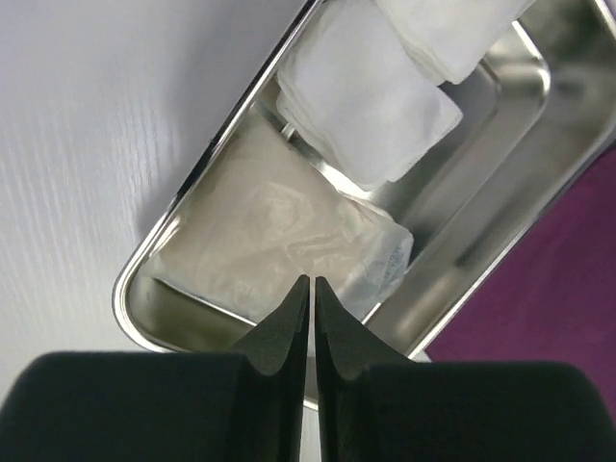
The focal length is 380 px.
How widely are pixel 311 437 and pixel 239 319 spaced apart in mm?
145

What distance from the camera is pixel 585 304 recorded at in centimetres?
30.2

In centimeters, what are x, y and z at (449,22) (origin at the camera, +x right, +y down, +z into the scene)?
(5.9, -9.2, 16.2)

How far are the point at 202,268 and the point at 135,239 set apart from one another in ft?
0.153

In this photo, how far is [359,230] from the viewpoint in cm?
19.1

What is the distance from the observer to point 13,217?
0.174 m

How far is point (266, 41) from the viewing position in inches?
6.73

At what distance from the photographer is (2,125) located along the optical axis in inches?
6.27

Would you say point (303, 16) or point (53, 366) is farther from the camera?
point (303, 16)

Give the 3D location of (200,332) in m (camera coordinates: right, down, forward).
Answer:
(-0.057, 0.050, 0.188)

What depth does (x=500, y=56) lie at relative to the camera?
0.659ft

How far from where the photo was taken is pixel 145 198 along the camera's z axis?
0.186 meters

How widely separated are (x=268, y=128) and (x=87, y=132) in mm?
82

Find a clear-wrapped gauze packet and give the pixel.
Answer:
[274, 242]

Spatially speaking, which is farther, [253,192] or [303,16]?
[253,192]

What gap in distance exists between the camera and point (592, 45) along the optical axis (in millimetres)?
177

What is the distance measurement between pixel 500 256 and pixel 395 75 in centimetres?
11.1

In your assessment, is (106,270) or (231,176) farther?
(106,270)
